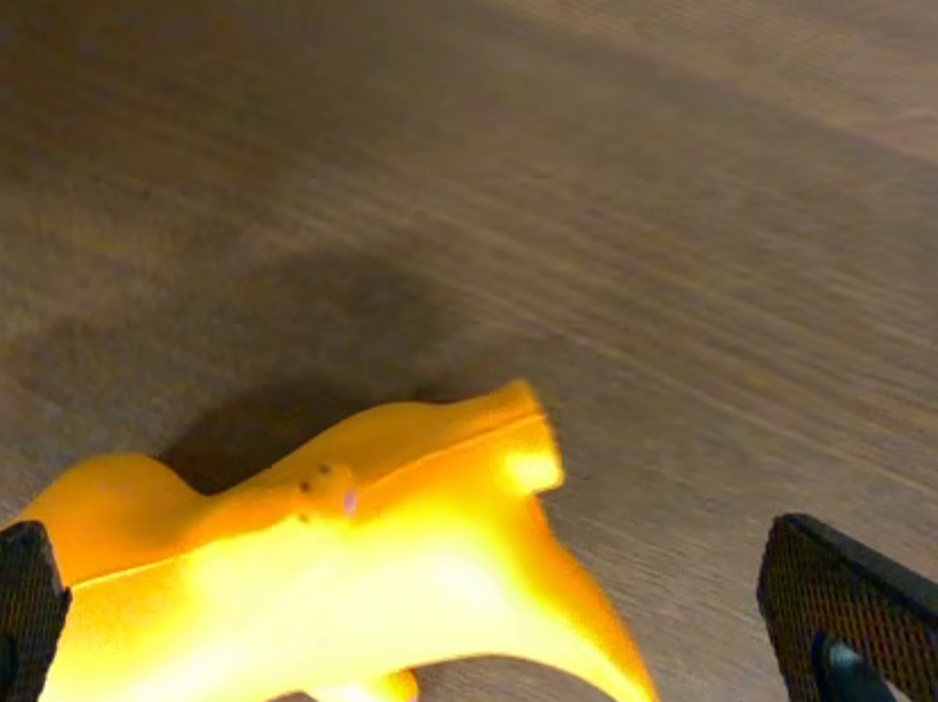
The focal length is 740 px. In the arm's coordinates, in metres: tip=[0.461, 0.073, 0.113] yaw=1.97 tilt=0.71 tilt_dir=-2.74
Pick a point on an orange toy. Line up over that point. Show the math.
Orange toy: at (374, 564)
Going straight down, the gripper lands at: (414, 532)
Error right in the picture ≈ -0.008 m
Error up in the picture ≈ -0.006 m
Picture right, in the arm's axes = (cos(yaw), sin(yaw)) = (cos(1.97), sin(1.97)) = (-0.389, 0.921)
Picture up, in the arm's axes = (-sin(yaw), cos(yaw)) = (-0.921, -0.389)
Move = error right × picture right + error up × picture up = -0.008 × (-0.389, 0.921) + (-0.006) × (-0.921, -0.389) = (0.009, -0.005) m
Target = tip + move = (0.461, 0.073) + (0.009, -0.005) = (0.470, 0.068) m
Length of the move = √(0.009² + (-0.005)²) = 0.010 m
Already lined up (within 0.02 m)? 0.010 < 0.02, so yes
